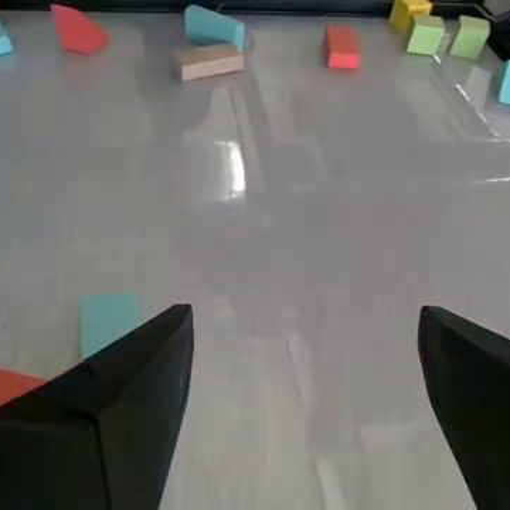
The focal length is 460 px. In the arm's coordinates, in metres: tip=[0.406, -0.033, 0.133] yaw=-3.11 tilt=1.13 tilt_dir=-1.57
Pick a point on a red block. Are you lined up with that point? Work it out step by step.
Red block: pixel (81, 34)
Spot straight below the gripper: (260, 500)
Gap right in the image ≈ -0.171 m
Gap up in the image ≈ 0.381 m
Image right, in the arm's axes = (cos(yaw), sin(yaw)) = (cos(-3.11), sin(-3.11)) = (-1.000, -0.032)
Image up, in the arm's axes = (-sin(yaw), cos(yaw)) = (0.032, -1.000)
Move = gap right · image right + gap up · image up = -0.171 · (-1.000, -0.032) + 0.381 · (0.032, -1.000) = (0.183, -0.376) m
Goal = tip + move = (0.406, -0.033) + (0.183, -0.376) = (0.589, -0.409) m
Length of the move = √(0.183² + (-0.376)²) = 0.418 m
Lined up (within 0.02 m)? 0.418 ≥ 0.02, so no
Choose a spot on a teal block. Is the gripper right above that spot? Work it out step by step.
Teal block: pixel (213, 29)
Spot straight below the gripper: (260, 500)
Gap right in the image ≈ -0.050 m
Gap up in the image ≈ 0.404 m
Image right, in the arm's axes = (cos(yaw), sin(yaw)) = (cos(-3.11), sin(-3.11)) = (-1.000, -0.032)
Image up, in the arm's axes = (-sin(yaw), cos(yaw)) = (0.032, -1.000)
Move = gap right · image right + gap up · image up = -0.050 · (-1.000, -0.032) + 0.404 · (0.032, -1.000) = (0.063, -0.402) m
Goal = tip + move = (0.406, -0.033) + (0.063, -0.402) = (0.469, -0.435) m
Length of the move = √(0.063² + (-0.402)²) = 0.407 m
Lined up (within 0.02 m)? 0.407 ≥ 0.02, so no
